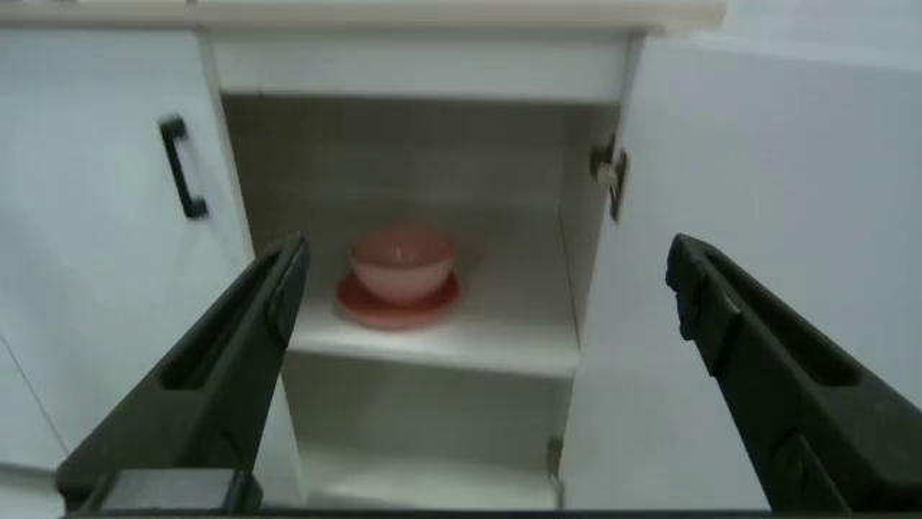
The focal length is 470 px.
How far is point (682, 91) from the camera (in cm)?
30.5
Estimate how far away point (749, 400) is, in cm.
9.1
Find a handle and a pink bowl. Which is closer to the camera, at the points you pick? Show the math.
Handle: at (170, 124), depth ≈ 42.4 cm
Pink bowl: at (401, 254), depth ≈ 66.8 cm
Comparison: 42.4 < 66.8
Closer: handle
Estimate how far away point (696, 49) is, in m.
0.289
